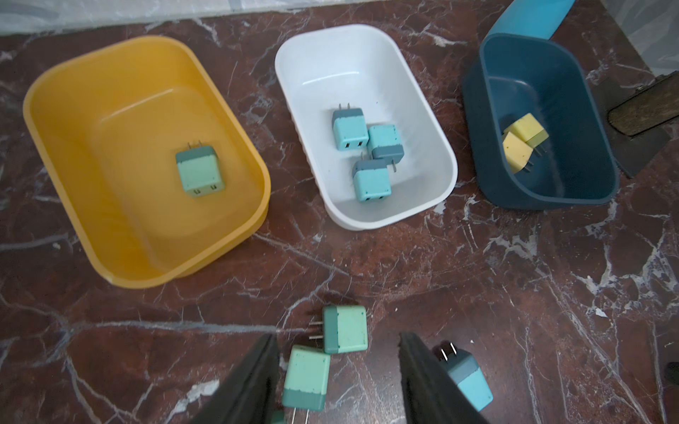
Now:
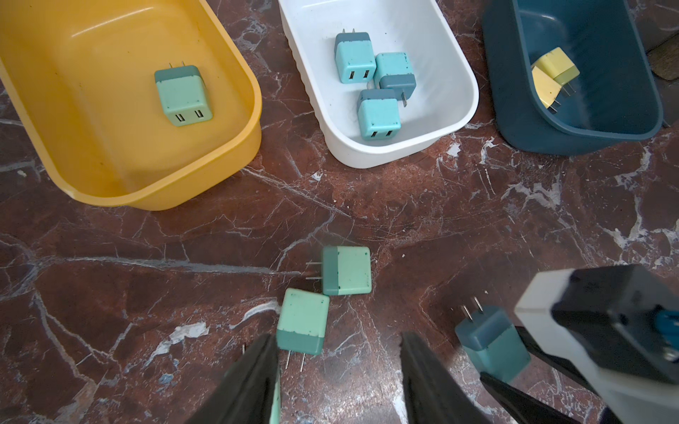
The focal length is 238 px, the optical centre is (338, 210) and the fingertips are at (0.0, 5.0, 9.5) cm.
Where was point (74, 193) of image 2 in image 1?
[112, 279]
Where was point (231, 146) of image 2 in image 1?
[247, 227]
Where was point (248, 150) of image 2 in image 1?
[258, 222]
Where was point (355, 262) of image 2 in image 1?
[353, 321]
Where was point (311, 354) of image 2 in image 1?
[315, 410]
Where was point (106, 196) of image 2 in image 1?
[140, 279]
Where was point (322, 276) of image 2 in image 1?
[324, 335]
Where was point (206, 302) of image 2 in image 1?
[219, 360]
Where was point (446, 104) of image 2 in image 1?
[430, 172]
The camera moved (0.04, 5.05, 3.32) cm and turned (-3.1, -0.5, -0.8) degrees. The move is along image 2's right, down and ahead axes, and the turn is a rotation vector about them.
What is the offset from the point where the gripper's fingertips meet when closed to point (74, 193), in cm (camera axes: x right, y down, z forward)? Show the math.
In image 1: (112, 279)
Lens distortion: small, but non-square pixels can throw off triangulation
Estimated depth ≈ 16.6 cm
Right of the camera = (x − centre x) × depth / focal length = (74 − 338) × 16.6 / 238 = -18.4 cm
Down from the camera = (y − centre y) × depth / focal length = (193 − 210) × 16.6 / 238 = -1.2 cm
Offset = (right, down, depth) − fingertips = (-18.4, -1.2, 16.6) − (0.0, 5.0, 9.5) = (-18.4, -6.2, 7.1) cm
Between the fingers? no
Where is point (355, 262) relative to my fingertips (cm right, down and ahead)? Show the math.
In image 1: (353, 321)
Lens distortion: small, but non-square pixels can throw off triangulation
Estimated depth ≈ 22.1 cm
Right of the camera ≈ 1.7 cm
Down from the camera ≈ 4.5 cm
Offset = (right, down, depth) − fingertips = (1.7, 4.5, 22.1) − (0.0, 5.0, 9.5) = (1.7, -0.5, 12.6) cm
Between the fingers? no
